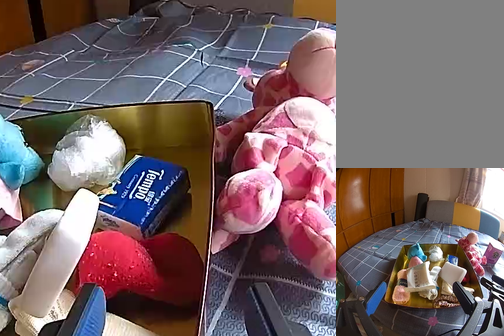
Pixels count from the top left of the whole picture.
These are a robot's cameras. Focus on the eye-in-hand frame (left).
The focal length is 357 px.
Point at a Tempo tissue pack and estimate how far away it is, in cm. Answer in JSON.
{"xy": [145, 191], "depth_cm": 26.8}
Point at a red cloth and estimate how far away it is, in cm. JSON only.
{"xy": [142, 263], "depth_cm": 21.2}
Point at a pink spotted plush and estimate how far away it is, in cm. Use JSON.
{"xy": [298, 162], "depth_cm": 25.3}
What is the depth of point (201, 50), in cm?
63.9
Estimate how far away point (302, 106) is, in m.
0.276
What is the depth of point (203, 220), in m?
0.284
